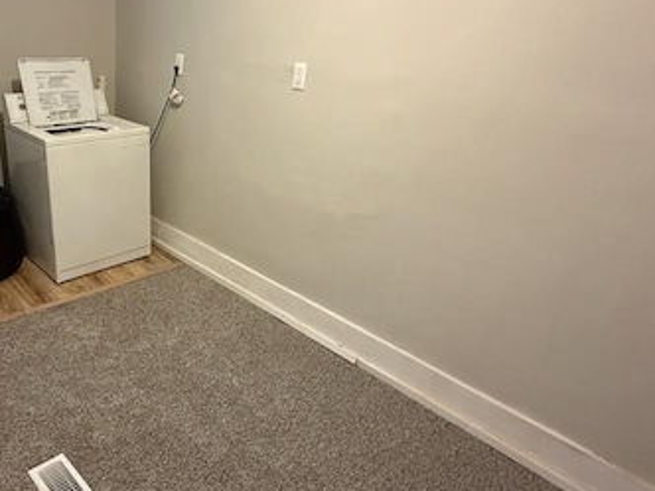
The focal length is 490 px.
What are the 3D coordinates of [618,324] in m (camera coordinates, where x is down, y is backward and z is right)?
(0.21, -1.66, 0.80)

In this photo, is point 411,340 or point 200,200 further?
point 200,200

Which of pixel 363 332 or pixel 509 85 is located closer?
pixel 509 85

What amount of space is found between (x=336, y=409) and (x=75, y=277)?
1.53m

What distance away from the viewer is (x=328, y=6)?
1910 millimetres

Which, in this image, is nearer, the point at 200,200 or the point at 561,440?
the point at 561,440

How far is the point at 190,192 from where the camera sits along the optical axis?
8.90 feet

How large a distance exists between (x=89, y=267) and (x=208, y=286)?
67 cm

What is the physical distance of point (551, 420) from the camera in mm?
1841

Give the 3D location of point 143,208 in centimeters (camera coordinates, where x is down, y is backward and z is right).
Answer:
(-22, -265, -108)

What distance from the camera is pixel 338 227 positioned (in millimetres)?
2156

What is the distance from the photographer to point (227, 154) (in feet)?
8.06

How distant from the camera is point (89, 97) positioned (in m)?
2.59

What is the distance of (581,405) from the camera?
1.78 metres

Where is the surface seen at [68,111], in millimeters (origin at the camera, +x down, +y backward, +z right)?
(-769, -2486, -1480)

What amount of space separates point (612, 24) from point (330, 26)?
0.91 metres

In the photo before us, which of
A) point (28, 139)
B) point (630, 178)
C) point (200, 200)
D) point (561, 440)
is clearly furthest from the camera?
point (200, 200)

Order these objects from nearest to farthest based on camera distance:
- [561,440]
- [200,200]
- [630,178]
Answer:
[630,178] → [561,440] → [200,200]

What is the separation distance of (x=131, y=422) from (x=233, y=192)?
4.12 ft

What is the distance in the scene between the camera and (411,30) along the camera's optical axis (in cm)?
176

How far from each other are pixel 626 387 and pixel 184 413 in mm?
1381

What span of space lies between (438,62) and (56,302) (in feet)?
6.51

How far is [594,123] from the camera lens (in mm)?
1547
